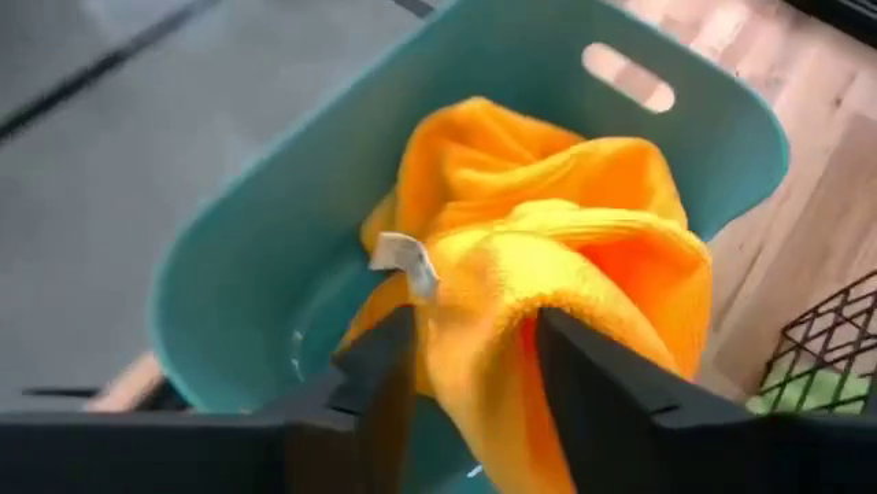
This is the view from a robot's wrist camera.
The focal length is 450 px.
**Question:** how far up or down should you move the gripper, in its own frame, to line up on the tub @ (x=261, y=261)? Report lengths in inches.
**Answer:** down 0.9 inches

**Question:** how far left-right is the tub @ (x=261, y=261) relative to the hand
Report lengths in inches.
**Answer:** left 3.9 inches

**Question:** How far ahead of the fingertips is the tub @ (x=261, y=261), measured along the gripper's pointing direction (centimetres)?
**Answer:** 10.3 centimetres

